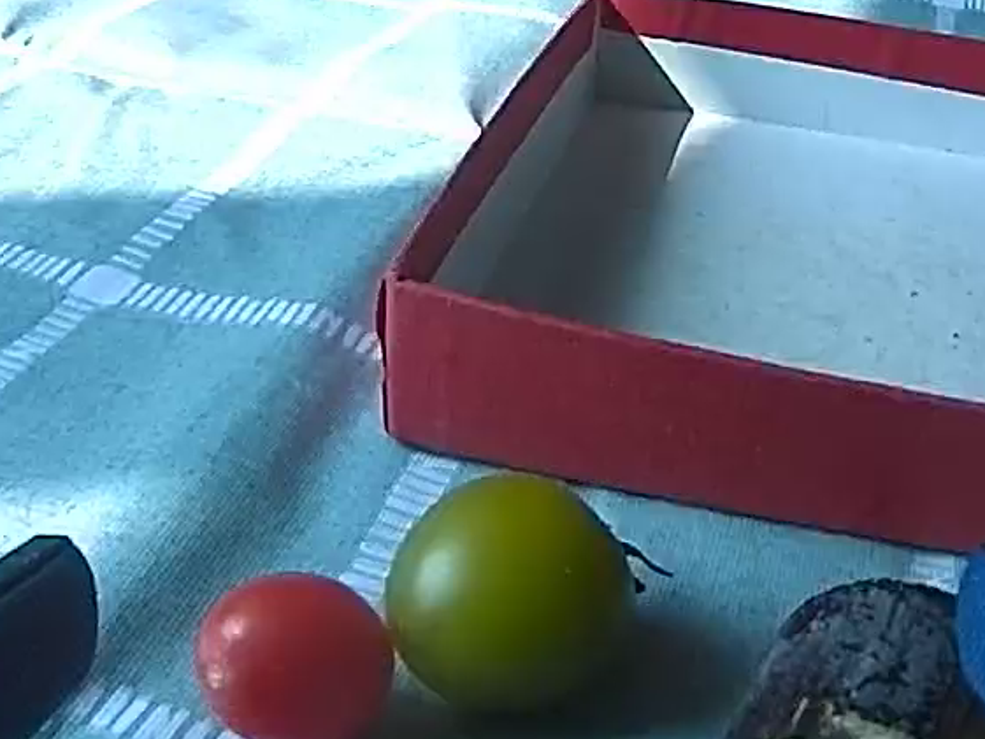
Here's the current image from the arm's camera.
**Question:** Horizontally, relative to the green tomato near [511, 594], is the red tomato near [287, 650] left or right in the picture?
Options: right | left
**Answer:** left

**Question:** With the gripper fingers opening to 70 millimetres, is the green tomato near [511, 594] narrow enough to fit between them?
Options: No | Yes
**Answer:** Yes

